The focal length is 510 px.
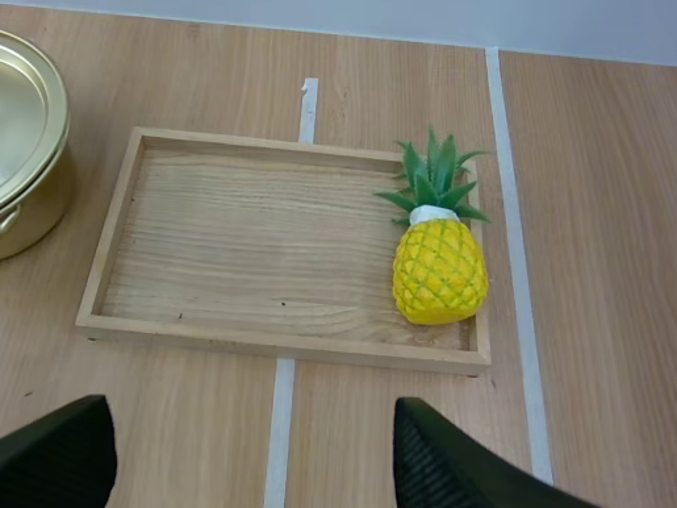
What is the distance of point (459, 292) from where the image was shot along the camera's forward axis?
29.9 centimetres

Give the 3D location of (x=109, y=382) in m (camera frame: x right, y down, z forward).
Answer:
(-0.146, 0.082, 0.314)

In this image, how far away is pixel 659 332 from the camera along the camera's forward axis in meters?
0.371

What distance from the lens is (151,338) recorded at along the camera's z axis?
0.317m

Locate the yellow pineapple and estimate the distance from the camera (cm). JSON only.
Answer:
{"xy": [439, 266], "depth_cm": 30.2}

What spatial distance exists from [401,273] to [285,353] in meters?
0.089

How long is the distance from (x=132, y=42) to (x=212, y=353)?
0.300 m

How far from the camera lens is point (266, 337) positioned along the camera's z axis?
31.3 centimetres

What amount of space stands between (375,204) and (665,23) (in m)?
0.313

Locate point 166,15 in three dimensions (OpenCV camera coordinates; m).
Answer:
(-0.158, -0.219, 0.469)

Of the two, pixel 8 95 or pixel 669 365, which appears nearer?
pixel 8 95

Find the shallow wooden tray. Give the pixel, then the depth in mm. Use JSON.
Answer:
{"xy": [243, 237], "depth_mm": 363}

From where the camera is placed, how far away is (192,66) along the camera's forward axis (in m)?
0.446

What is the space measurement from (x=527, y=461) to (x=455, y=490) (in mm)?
278

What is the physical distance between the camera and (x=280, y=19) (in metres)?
0.470

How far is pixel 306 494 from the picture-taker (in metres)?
0.296

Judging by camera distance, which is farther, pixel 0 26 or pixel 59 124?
pixel 0 26

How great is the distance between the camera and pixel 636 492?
317mm

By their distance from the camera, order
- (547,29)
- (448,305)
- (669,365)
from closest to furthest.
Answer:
(448,305), (669,365), (547,29)
